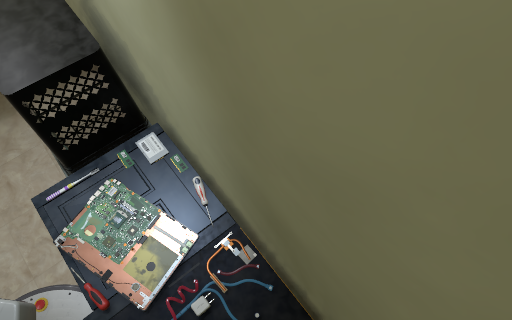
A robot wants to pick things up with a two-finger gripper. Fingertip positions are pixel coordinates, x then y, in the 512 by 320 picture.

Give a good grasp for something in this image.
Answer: [[82, 293], [95, 281]]

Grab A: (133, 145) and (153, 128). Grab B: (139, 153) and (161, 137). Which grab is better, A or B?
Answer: B

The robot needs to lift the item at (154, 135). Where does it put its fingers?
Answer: [[140, 155], [163, 140]]

